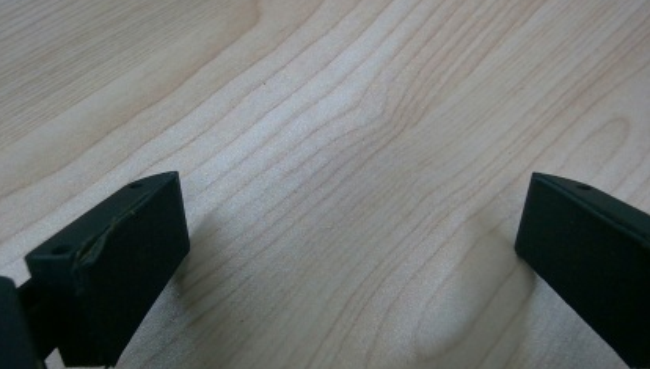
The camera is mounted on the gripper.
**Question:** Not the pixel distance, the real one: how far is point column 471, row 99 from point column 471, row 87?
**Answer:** roughly 7 mm

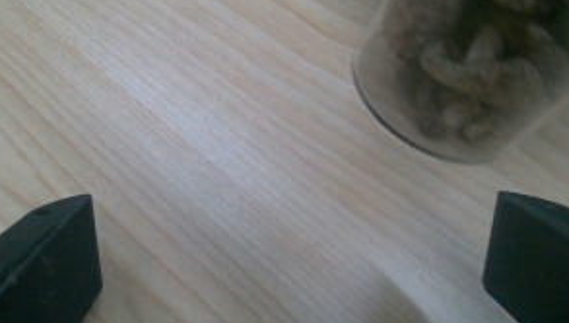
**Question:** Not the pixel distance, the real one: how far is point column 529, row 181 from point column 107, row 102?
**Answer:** roughly 192 mm

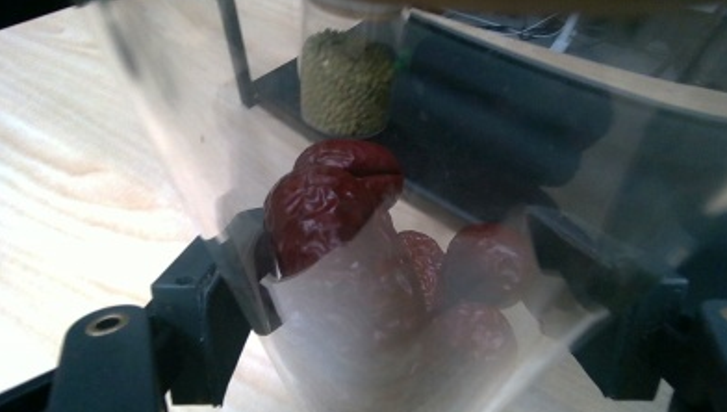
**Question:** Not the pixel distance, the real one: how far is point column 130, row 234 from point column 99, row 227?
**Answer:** roughly 23 mm

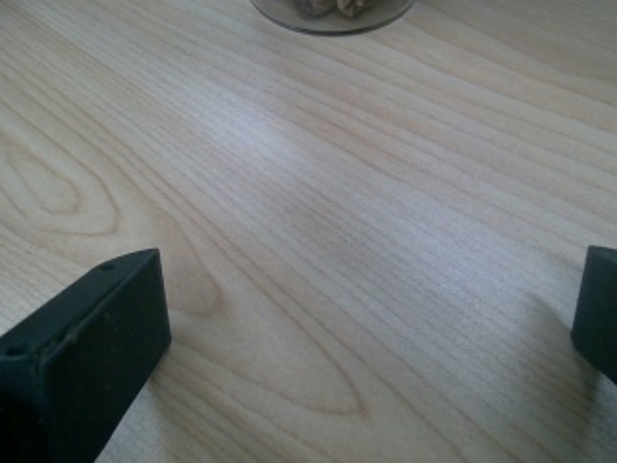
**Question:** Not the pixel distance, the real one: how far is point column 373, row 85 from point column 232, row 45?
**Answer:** roughly 81 mm

